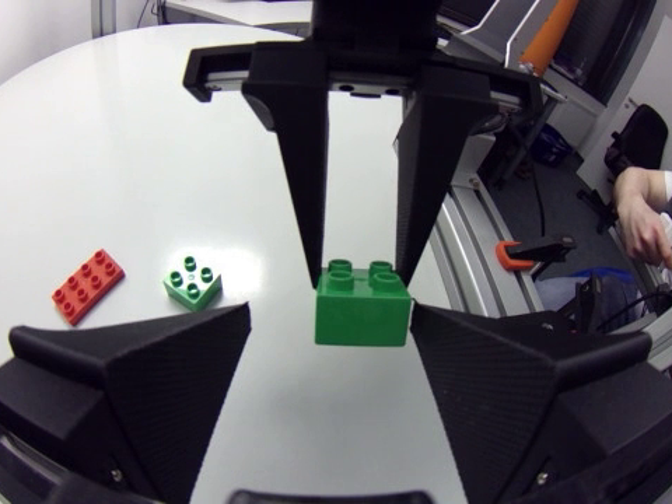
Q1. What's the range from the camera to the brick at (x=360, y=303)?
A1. 4.0 inches or so.

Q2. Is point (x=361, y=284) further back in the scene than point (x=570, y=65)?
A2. no

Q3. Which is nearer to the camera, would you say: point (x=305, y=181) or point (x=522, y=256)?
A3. Looks like point (x=305, y=181).

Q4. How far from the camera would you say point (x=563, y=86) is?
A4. The depth is 78.1 inches.

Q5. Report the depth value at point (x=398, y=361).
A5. Depth: 9.0 inches.

